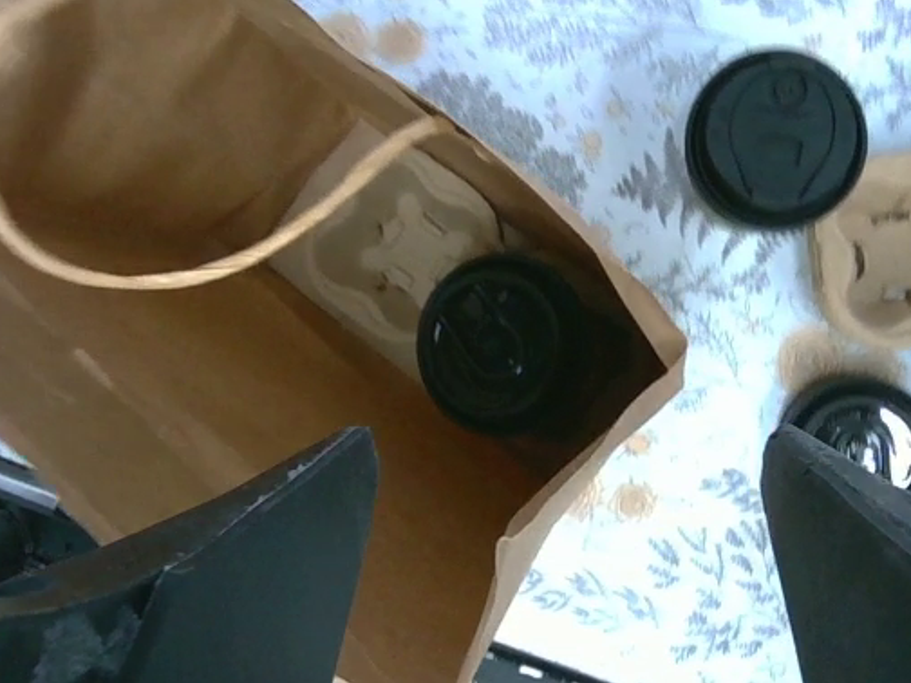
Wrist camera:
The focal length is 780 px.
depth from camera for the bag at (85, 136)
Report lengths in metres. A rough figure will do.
About 0.30 m from the camera.
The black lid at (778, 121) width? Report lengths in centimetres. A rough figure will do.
About 9 cm across.
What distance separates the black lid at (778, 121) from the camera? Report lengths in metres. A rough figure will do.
The depth is 0.37 m.
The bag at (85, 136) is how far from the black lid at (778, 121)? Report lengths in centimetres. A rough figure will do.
About 30 cm, straight-line.
